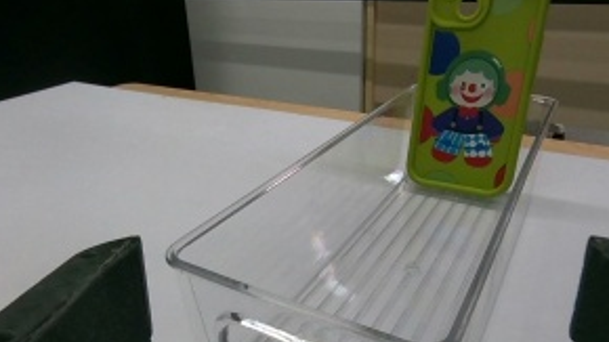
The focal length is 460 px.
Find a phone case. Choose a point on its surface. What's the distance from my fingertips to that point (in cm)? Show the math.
Where the fingertips would meet: pixel (353, 258), depth ≈ 11.2 cm
Phone case: pixel (488, 7), depth ≈ 29.2 cm
Ahead = object depth - fingertip depth = 29.2 - 11.2 = 18.0 cm
Right of the fingertips ≈ 10.2 cm
Down from the fingertips ≈ -14.9 cm
Distance = √(ahead² + right² + down²) = √(18.0² + 10.2² + (-14.9)²) = 25.5 cm
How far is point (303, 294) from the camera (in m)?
0.247
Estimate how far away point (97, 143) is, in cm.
46.2
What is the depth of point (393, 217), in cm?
31.6
